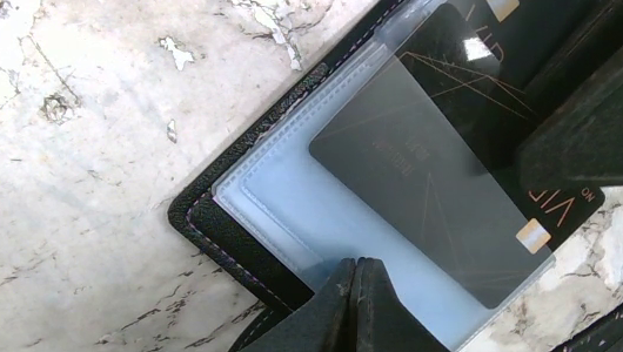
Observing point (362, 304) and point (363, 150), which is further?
point (363, 150)

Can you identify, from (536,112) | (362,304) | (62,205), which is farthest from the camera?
(536,112)

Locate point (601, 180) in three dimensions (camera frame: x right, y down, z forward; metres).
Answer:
(0.076, 0.001, 0.125)

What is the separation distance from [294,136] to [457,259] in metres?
0.066

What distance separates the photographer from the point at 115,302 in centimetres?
13.7

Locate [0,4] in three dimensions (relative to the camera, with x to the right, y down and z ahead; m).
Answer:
(-0.065, -0.036, 0.120)

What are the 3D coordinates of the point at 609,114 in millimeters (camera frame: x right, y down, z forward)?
(73, -15, 117)

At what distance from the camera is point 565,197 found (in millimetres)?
167

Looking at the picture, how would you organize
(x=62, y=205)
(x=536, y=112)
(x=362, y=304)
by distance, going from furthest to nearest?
(x=536, y=112) → (x=62, y=205) → (x=362, y=304)

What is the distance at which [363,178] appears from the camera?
0.145 metres

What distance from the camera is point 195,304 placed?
14.4cm

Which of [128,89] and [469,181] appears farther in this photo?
[469,181]

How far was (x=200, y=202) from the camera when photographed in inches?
5.42

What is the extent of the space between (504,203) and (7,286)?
137 millimetres

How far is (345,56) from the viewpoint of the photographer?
0.143 metres

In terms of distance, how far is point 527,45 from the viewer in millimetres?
147

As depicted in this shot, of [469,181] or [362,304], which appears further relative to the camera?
[469,181]

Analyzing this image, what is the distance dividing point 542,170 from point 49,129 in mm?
121

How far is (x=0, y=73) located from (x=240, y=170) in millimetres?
56

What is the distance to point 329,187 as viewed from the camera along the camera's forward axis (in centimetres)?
14.3

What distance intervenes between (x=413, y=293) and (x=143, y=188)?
83mm

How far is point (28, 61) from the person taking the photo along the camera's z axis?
0.405ft

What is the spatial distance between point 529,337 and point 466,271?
0.175 feet
